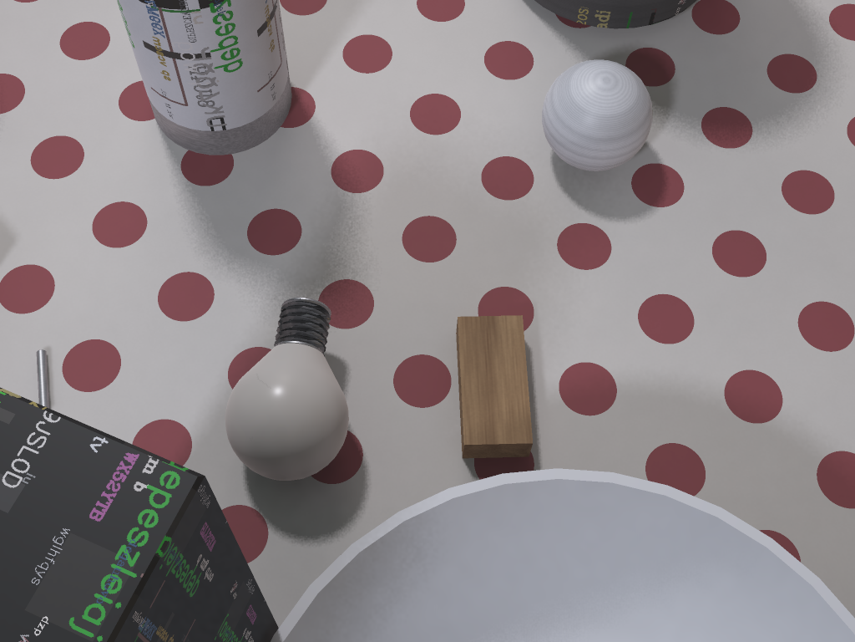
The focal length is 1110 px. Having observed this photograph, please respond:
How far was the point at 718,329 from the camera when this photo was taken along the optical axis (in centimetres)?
38.6

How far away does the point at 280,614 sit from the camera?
339mm

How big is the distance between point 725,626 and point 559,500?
6.0cm

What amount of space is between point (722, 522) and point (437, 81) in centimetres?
21.5

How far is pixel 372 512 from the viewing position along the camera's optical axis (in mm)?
354

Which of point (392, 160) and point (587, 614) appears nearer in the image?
point (587, 614)

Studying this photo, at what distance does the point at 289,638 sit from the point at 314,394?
0.078m

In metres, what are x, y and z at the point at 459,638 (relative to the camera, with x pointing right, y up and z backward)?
(0.009, -0.093, -0.323)

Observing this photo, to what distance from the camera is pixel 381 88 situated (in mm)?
432

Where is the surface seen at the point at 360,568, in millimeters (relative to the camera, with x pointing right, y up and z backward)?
(-18, -66, -294)

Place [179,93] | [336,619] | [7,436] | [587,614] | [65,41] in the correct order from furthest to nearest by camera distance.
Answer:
[65,41]
[179,93]
[587,614]
[336,619]
[7,436]

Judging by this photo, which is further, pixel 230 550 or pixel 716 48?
pixel 716 48

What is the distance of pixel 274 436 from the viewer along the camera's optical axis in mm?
329

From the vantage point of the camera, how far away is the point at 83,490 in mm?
180

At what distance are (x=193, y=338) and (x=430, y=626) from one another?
0.430 feet

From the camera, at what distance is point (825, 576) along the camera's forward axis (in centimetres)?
34.8

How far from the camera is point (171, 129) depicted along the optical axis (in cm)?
41.0

